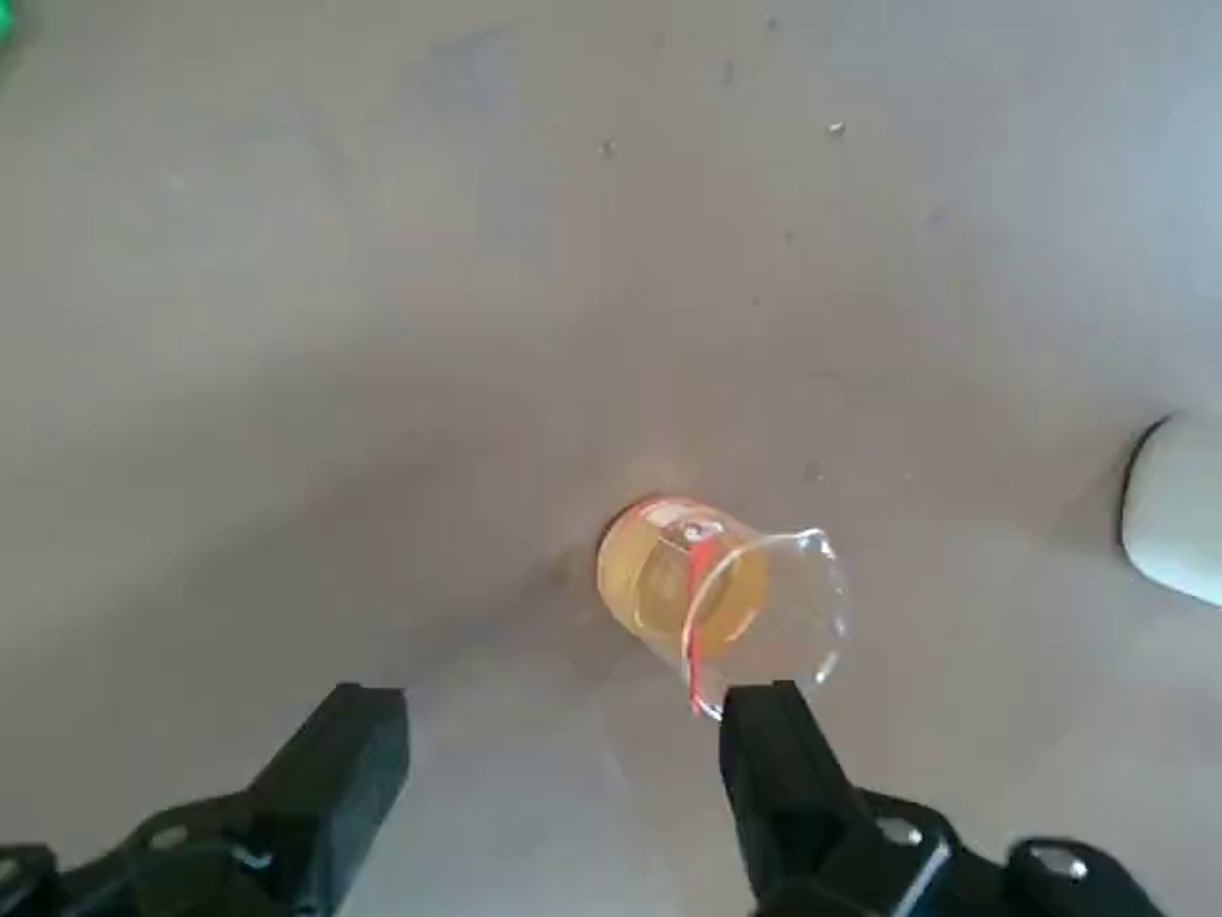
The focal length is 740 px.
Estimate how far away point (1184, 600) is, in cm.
56.4
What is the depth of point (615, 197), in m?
0.328
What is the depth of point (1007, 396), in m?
0.448
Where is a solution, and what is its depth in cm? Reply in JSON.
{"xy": [659, 579], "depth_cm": 30.4}
